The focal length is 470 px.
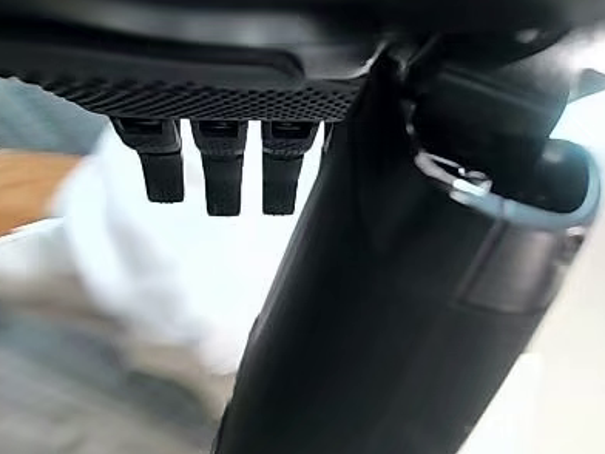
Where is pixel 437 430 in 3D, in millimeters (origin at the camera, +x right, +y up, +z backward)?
(19, -28, -68)

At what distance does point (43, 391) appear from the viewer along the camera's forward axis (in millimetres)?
934

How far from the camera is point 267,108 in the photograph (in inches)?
3.52

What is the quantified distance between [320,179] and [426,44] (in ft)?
0.073

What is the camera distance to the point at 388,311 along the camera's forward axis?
0.197 feet

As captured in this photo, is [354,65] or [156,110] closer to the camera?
[354,65]

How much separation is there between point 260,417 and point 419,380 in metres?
0.026

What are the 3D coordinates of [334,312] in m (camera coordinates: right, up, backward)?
(0.004, -0.011, -0.063)

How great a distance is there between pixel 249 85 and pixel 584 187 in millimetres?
45

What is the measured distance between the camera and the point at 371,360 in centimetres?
6.3

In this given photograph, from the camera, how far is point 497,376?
2.56 inches

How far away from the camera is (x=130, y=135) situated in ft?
0.421

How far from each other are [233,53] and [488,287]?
0.041m

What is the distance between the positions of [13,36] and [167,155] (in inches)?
3.96

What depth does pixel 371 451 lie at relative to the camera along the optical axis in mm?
70

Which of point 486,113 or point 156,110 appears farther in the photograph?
point 156,110

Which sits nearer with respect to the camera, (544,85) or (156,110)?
(544,85)

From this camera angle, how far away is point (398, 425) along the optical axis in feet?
0.222

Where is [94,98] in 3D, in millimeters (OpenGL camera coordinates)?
(-36, 22, -78)

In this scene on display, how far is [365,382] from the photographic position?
65 mm
